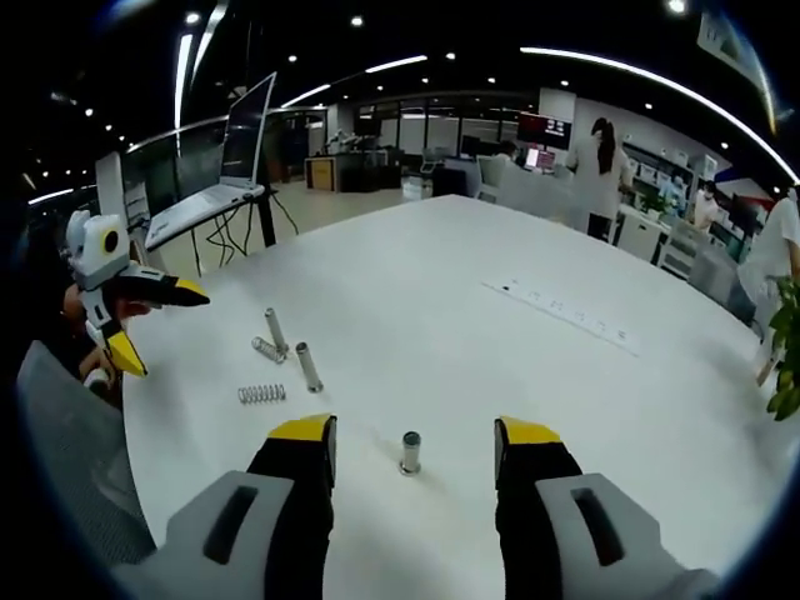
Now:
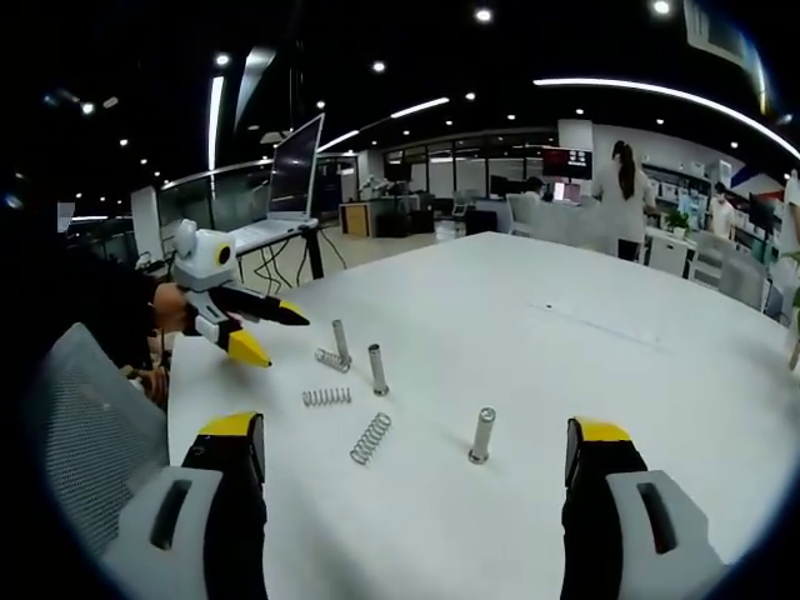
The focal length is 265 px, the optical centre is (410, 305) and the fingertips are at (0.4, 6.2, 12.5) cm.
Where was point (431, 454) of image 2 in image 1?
[362, 462]
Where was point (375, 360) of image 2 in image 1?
[305, 359]
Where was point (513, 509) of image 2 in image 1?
[443, 526]
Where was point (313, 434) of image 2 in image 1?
[247, 436]
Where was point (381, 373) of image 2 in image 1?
[313, 370]
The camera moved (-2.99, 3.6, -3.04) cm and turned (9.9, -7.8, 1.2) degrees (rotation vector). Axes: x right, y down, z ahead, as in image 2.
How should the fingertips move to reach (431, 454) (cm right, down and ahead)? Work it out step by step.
In image 1: (362, 462)
Lens distortion: too large to triangulate
Estimated depth ≈ 19.8 cm
Right of the camera ≈ 1.8 cm
Down from the camera ≈ 12.5 cm
From the fingertips = (right, down, depth) - fingertips = (1.8, 12.5, 19.8) - (0.4, 6.2, 12.5) = (1.4, 6.3, 7.3) cm
Between the fingers? no
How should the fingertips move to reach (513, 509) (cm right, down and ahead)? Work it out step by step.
In image 1: (443, 526)
Lens distortion: too large to triangulate
Estimated depth ≈ 14.0 cm
Right of the camera ≈ 7.4 cm
Down from the camera ≈ 14.8 cm
From the fingertips = (right, down, depth) - fingertips = (7.4, 14.8, 14.0) - (0.4, 6.2, 12.5) = (7.0, 8.6, 1.5) cm
Between the fingers? no
